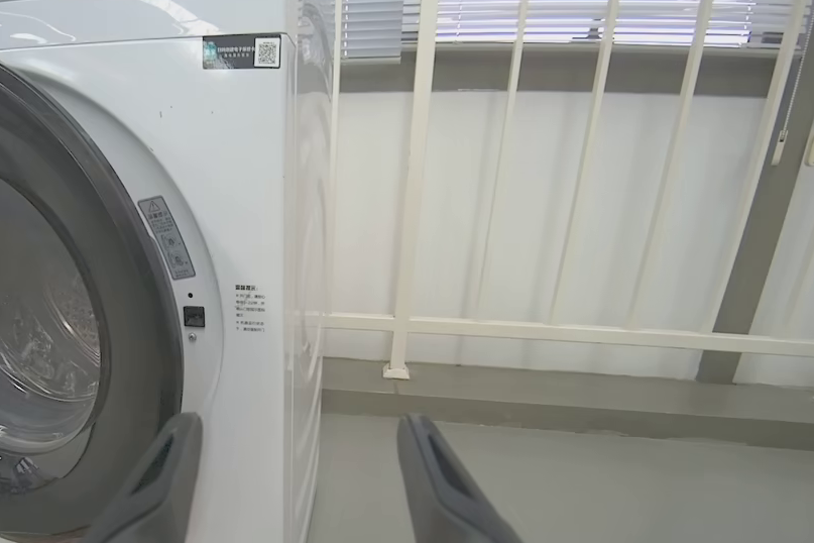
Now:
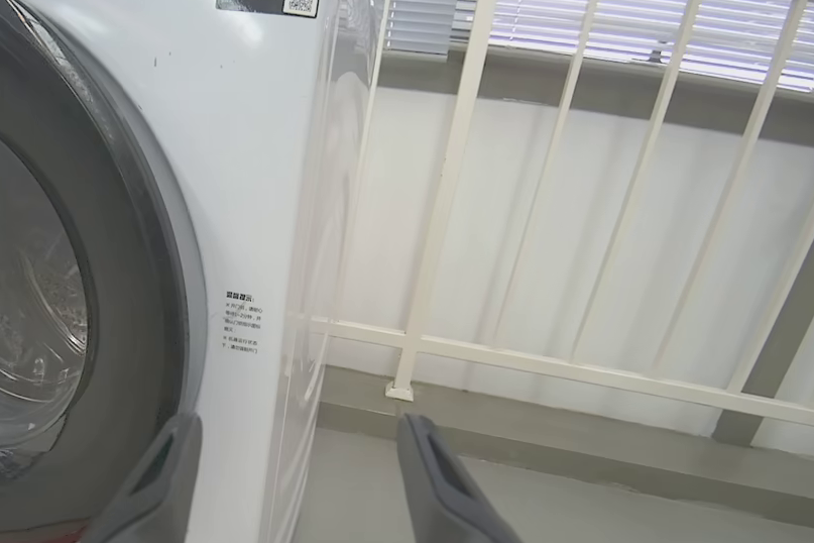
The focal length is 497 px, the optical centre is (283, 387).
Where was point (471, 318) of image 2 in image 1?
[454, 295]
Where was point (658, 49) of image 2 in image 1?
[594, 27]
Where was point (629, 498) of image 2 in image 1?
[620, 441]
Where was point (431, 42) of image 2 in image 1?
[384, 47]
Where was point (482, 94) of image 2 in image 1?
[436, 88]
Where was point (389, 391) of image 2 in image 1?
[386, 372]
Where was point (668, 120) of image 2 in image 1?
[609, 90]
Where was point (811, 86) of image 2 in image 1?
[741, 41]
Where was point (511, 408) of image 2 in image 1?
[502, 374]
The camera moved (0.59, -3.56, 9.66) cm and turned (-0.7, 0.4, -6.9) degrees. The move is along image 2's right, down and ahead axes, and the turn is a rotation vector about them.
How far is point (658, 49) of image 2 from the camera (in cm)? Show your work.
In image 1: (594, 27)
Lens distortion: too large to triangulate
Depth ≈ 101.1 cm
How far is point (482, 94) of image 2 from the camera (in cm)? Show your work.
In image 1: (436, 88)
Lens distortion: small
With the camera's turn undone = (436, 88) rotated by (0.7, -0.4, 6.9) degrees = (469, 101)
Parallax in x = 469 - 482 = -13 px
Pixels from centre = 469 - 283 = 186 px
Depth = (focal length × move right - pixels from centre × move ahead) / parallax = (497 × 0.59 - 186 × 9.66) / (-13) = (293.23 - 1796.76) / (-13) = -1503.53 / (-13) = 115.7 cm
